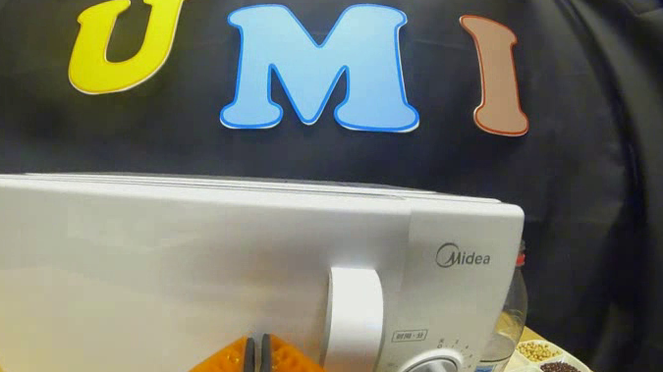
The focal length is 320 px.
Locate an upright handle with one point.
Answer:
(352, 317)

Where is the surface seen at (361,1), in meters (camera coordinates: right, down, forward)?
(0.082, -0.415, 0.535)

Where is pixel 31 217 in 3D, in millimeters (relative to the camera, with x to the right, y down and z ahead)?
(-160, 16, 118)

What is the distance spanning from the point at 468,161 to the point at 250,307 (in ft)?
1.675

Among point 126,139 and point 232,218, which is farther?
point 126,139

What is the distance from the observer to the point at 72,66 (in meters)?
0.494

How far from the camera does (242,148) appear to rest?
52.3 centimetres

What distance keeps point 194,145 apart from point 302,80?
22.6 cm

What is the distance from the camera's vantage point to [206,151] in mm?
521

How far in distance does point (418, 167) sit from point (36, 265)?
20.73 inches

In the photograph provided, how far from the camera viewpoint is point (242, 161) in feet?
1.717

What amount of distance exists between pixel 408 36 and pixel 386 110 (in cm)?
18.2

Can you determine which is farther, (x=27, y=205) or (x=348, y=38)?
(x=348, y=38)

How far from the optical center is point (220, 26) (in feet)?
1.729

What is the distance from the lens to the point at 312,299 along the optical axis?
133 millimetres

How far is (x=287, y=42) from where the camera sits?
1.722 ft

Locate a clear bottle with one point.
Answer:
[505, 337]

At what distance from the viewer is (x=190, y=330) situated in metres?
0.128

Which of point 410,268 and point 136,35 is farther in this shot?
point 136,35

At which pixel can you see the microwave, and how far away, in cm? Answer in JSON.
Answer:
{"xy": [217, 288], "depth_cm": 12.8}
